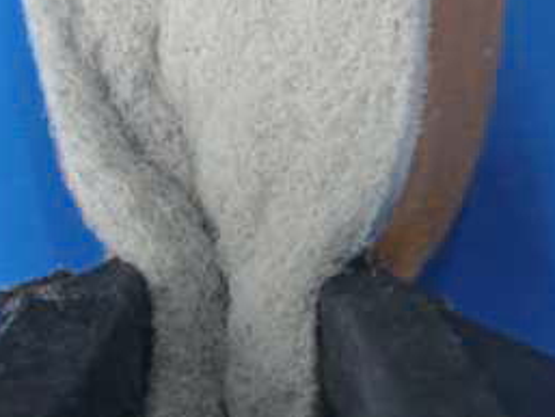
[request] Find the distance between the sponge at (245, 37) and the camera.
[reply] 15.4 centimeters.
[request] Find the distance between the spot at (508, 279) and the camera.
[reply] 17.5 centimeters.
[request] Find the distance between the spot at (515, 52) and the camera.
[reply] 17.8 centimeters.
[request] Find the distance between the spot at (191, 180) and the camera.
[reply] 15.8 centimeters.
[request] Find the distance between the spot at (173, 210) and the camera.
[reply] 15.6 centimeters.
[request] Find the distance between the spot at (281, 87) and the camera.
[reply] 15.3 centimeters.
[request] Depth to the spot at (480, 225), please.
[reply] 17.5 centimeters.
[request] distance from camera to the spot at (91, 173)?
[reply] 15.5 centimeters.
